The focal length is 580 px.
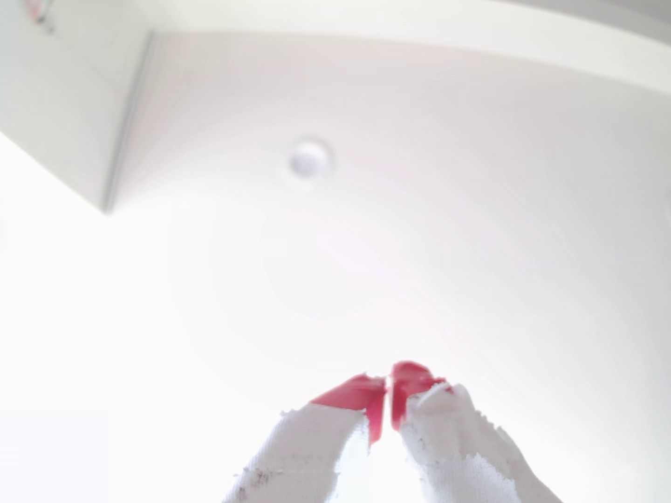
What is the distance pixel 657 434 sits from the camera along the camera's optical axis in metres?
0.607

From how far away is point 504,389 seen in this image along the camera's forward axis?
629 mm

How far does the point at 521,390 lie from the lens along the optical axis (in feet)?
2.058

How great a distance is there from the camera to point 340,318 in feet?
2.126

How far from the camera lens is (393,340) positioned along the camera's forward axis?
642 mm

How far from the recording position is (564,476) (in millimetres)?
614

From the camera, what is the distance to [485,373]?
632 millimetres

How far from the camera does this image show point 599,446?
614mm

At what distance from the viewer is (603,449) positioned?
0.613 m

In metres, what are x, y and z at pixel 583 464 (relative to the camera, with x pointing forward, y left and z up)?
(0.613, -0.310, -0.266)
